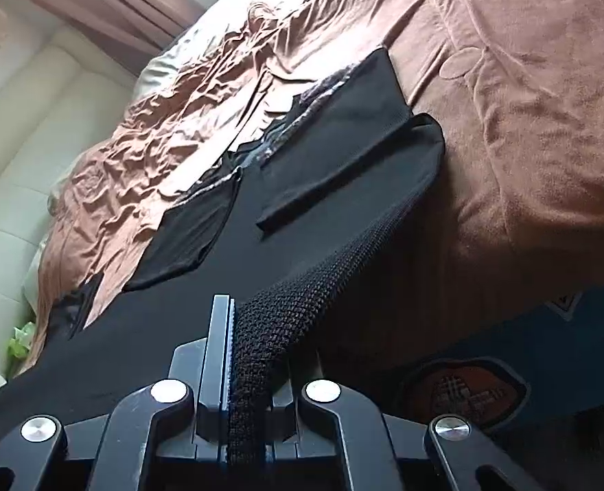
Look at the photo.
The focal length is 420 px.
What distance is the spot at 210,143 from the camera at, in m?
0.875 m
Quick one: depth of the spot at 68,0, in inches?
63.5 in
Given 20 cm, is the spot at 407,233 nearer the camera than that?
no
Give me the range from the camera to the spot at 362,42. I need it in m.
0.614 m
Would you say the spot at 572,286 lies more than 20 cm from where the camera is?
yes
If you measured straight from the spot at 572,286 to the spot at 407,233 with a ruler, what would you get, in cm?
15.1 cm
